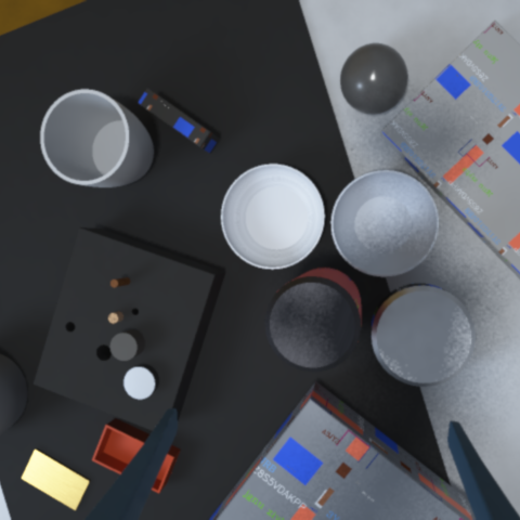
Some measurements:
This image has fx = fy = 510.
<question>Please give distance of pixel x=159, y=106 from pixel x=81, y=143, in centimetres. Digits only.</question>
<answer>8.7</answer>
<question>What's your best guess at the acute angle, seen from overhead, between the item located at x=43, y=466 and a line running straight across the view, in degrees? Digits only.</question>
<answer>27</answer>
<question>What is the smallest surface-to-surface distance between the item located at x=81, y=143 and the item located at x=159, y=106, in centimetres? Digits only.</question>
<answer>1.0</answer>
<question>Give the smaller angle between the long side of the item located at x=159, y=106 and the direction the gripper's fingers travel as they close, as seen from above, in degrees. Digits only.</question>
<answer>33</answer>
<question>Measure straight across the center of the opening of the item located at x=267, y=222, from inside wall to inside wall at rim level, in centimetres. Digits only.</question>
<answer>8.8</answer>
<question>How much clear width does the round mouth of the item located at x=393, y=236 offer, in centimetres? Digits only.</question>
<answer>8.6</answer>
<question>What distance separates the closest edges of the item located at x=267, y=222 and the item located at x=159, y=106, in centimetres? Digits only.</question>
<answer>4.2</answer>
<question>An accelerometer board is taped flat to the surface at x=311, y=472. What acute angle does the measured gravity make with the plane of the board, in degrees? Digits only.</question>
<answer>90</answer>
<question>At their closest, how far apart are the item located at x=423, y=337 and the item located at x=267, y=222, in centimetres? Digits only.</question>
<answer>7.5</answer>
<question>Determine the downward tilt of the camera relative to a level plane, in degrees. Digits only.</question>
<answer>78</answer>
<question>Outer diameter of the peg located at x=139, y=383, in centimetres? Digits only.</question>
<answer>2.8</answer>
